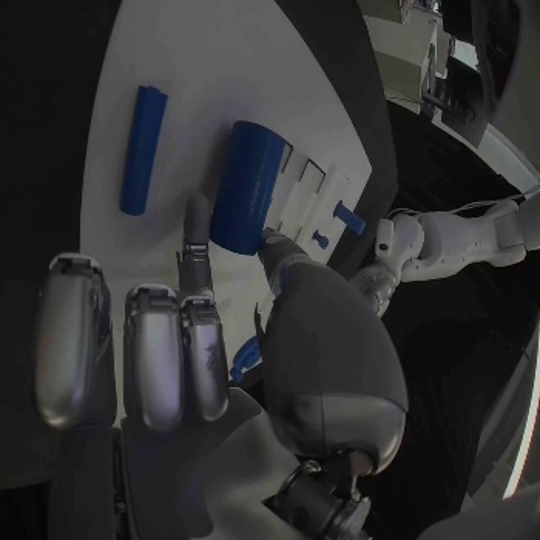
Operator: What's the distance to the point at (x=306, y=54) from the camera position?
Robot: Around 13.5 cm
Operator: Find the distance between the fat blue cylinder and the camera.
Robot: Around 10.8 cm
